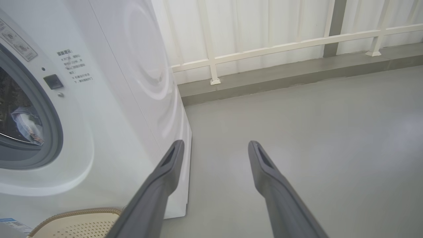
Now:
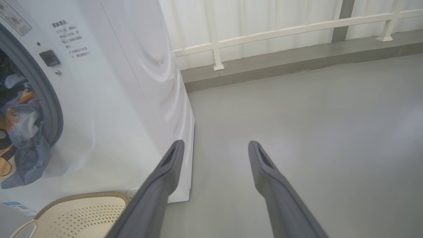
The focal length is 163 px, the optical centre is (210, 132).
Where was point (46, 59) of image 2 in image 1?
[50, 82]
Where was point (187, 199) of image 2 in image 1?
[183, 214]
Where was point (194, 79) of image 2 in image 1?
[191, 93]
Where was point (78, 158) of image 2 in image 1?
[75, 174]
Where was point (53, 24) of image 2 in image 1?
[58, 53]
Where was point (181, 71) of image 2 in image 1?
[179, 85]
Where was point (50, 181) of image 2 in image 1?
[47, 197]
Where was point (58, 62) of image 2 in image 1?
[61, 86]
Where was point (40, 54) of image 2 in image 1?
[44, 78]
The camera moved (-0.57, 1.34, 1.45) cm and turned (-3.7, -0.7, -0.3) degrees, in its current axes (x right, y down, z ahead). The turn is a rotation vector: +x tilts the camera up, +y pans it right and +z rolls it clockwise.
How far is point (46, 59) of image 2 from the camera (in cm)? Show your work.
In image 1: (50, 82)
Lens distortion: too large to triangulate
Estimated depth ≈ 24.4 cm
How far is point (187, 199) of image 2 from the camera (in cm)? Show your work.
In image 1: (183, 214)
Lens distortion: small
With the camera's turn undone = (183, 214) rotated by (3.7, 0.7, 0.3) degrees = (185, 201)
Shift in x = 185 − 187 = -2 px, too small to triangulate
Estimated depth ≈ 53.6 cm
